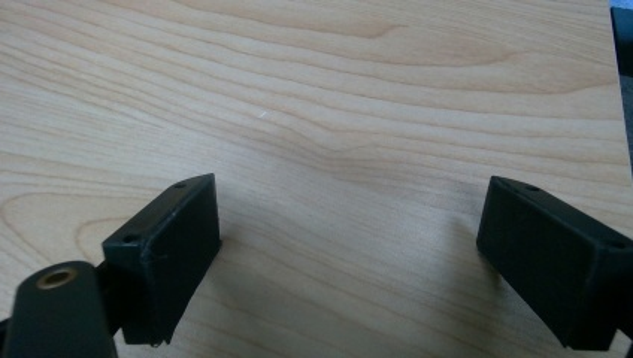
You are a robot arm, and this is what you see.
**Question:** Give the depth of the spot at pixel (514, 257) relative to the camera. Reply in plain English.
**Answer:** The range from the camera to the spot at pixel (514, 257) is 7.7 cm.

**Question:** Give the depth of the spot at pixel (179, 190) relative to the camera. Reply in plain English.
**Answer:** The spot at pixel (179, 190) sits 7.7 cm from the camera.

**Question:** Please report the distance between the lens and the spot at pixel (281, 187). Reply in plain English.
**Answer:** The spot at pixel (281, 187) has a depth from the camera of 11.0 cm.

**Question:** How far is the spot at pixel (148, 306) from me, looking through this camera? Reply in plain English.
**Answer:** From the lens, the spot at pixel (148, 306) is about 6.1 cm away.

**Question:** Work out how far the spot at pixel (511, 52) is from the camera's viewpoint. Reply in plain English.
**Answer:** The photo places the spot at pixel (511, 52) at a depth of 13.9 cm.

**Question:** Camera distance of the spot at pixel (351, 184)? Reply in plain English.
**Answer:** The spot at pixel (351, 184) has a depth from the camera of 11.1 cm.

